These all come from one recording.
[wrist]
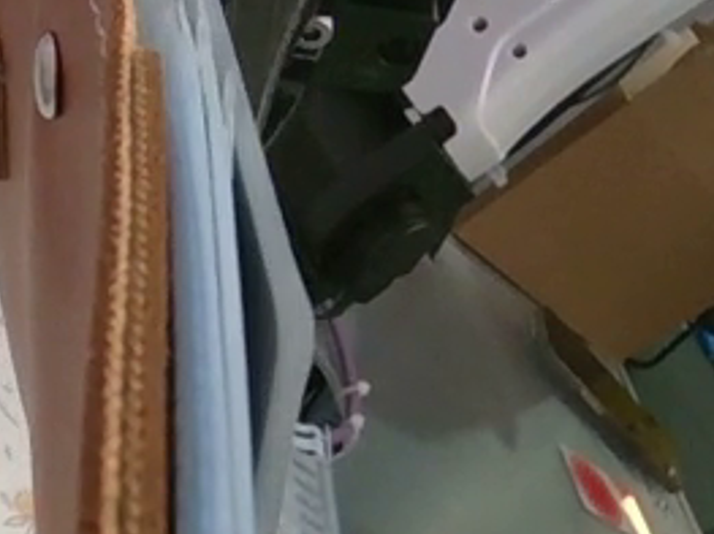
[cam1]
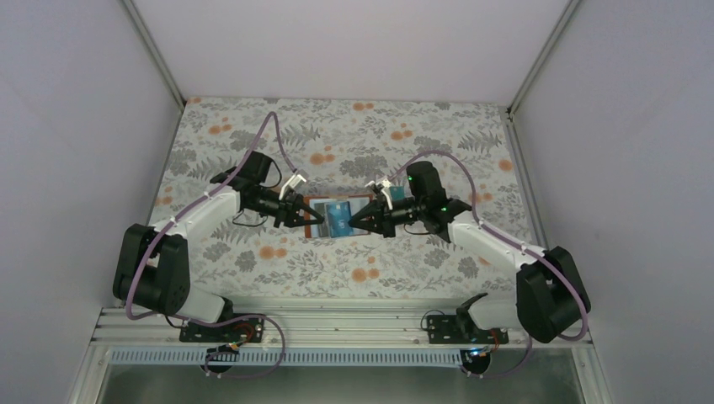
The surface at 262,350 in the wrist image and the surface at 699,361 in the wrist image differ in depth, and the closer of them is the surface at 262,350 in the wrist image.
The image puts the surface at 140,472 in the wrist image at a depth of 7.2 centimetres.
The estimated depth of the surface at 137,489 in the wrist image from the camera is 7.1 centimetres.
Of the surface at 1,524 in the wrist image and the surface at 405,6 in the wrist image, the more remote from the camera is the surface at 1,524 in the wrist image.
